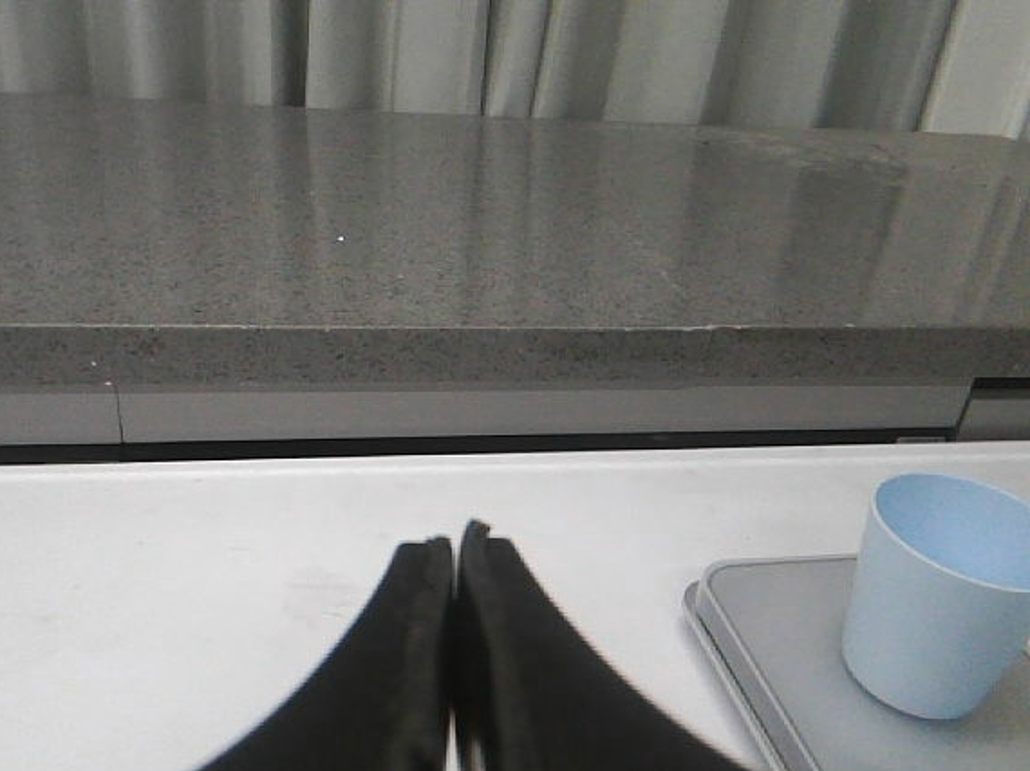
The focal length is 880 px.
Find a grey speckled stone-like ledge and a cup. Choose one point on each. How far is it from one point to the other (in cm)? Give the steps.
Grey speckled stone-like ledge: pixel (67, 242), depth ≈ 62.3 cm
Cup: pixel (940, 603), depth ≈ 33.8 cm
Gap across the image ≈ 49.0 cm
Depth gap = 62.3 - 33.8 = 28.5 cm
Distance = √(gap across the image² + depth gap²) = √(49.0² + 28.5²) = 56.7 cm
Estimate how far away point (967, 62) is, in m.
1.167
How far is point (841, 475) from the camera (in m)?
0.607
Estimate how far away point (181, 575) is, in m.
0.475
